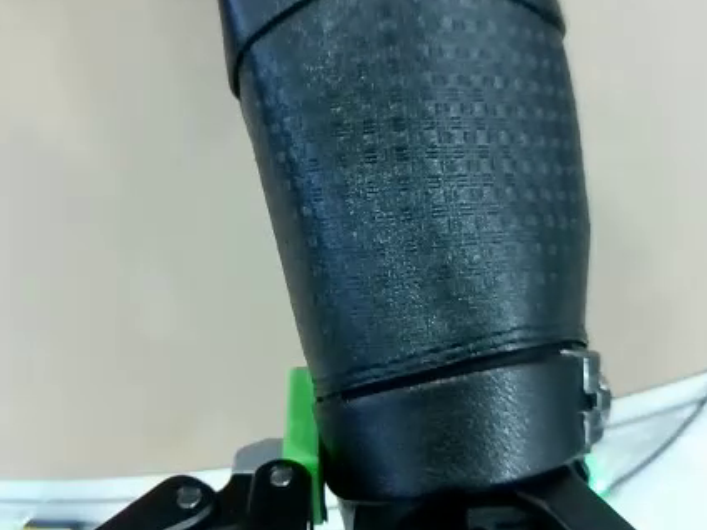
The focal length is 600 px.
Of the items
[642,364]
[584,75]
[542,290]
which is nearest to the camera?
[542,290]

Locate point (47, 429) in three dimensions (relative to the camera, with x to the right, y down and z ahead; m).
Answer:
(-0.242, 0.133, 0.427)

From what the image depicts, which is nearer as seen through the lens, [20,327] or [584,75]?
[584,75]

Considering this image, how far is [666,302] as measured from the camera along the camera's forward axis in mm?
390

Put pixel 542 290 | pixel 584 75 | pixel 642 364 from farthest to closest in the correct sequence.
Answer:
pixel 642 364
pixel 584 75
pixel 542 290

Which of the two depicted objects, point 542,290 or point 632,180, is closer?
point 542,290

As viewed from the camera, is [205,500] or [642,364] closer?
[205,500]

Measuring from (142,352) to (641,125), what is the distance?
0.38m

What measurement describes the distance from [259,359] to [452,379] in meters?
0.33

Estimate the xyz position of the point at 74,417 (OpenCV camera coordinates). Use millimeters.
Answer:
(-215, 120, 424)

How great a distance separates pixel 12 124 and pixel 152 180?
12.6cm

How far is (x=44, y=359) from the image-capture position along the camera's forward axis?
16.45 inches

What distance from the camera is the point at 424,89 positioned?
9.0cm

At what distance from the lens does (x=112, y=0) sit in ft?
1.23

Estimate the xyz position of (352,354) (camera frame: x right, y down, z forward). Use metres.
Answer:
(0.000, 0.015, 0.098)

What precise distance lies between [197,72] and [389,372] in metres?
0.34

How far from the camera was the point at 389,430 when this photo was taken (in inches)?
3.80

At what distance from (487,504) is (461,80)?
2.73 inches

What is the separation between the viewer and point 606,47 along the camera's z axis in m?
0.36

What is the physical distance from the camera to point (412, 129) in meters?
0.09

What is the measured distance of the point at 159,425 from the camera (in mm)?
420

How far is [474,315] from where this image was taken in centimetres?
9.3

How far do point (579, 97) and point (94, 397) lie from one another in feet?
1.34
